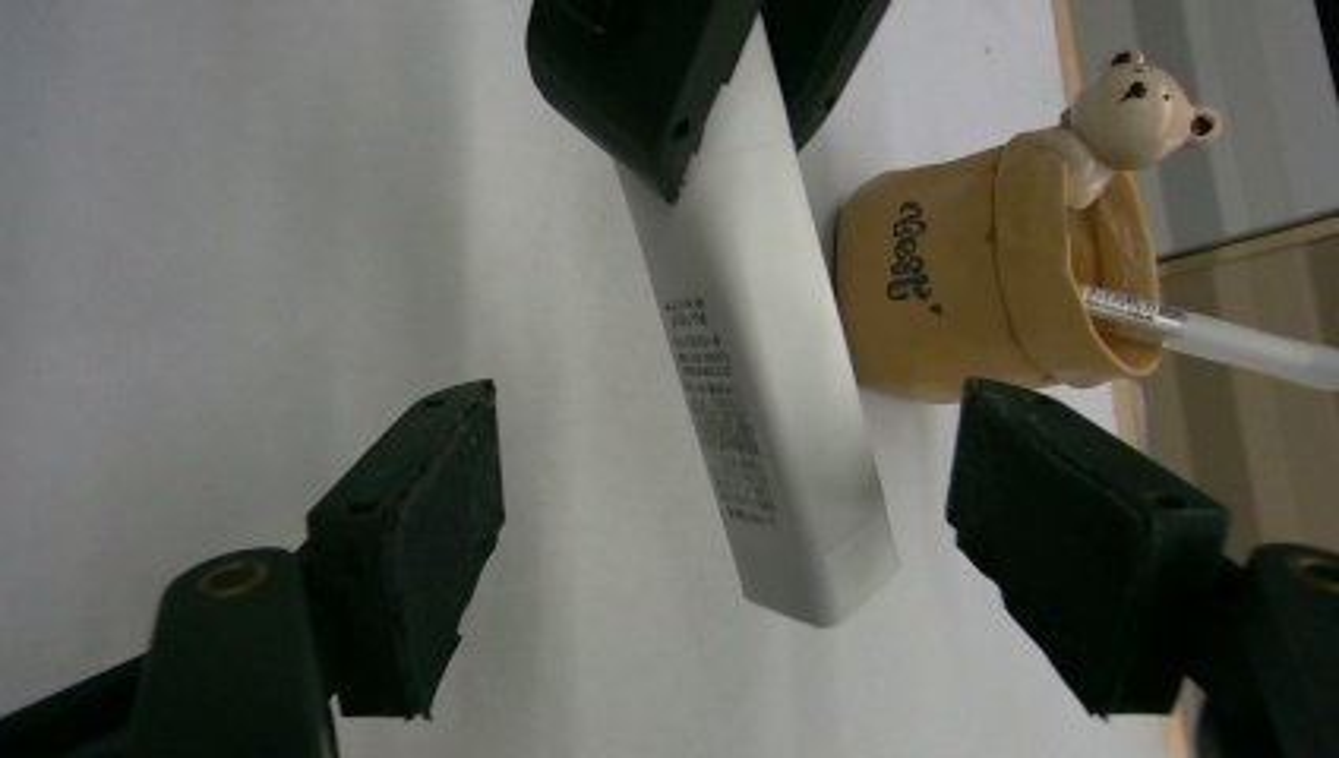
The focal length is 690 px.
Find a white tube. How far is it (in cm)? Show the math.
Location: (731, 254)
Endpoints: (673, 355), (835, 313)
Size in pixels = √((835 - 673)² + (355 - 313)²) = 167 px
True size ≈ 2.3 cm
Distance = focal length · true size / size in pixels = 690 · 2.3 / 167 = 9.5 cm
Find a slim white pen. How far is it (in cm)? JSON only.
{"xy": [1188, 333], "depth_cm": 19.7}
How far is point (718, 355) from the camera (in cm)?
9.3
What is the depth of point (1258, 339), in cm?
19.2
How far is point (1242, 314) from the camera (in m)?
1.151
